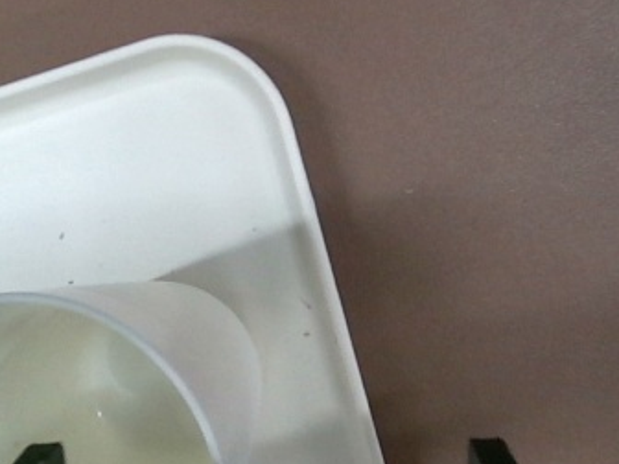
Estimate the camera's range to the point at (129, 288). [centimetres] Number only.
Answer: 19.5
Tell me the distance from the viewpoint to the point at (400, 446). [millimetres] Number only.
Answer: 210
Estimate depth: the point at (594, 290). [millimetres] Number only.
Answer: 199
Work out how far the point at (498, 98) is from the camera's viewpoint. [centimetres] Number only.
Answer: 19.8
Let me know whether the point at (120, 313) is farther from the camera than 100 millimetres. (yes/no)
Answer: Yes.
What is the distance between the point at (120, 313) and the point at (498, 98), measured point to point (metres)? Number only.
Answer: 0.118
